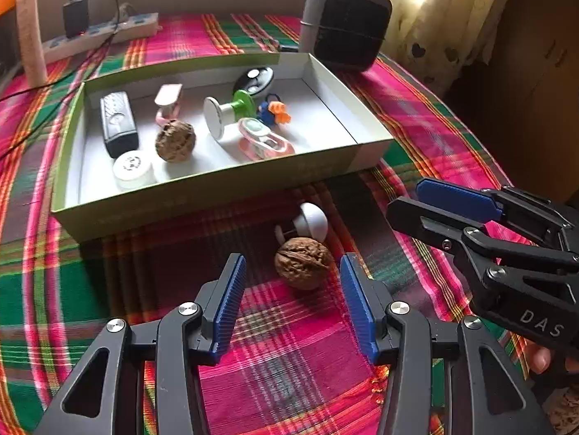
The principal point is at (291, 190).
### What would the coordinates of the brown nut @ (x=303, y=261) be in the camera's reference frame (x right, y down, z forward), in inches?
[0.2, 1.3, 5.0]

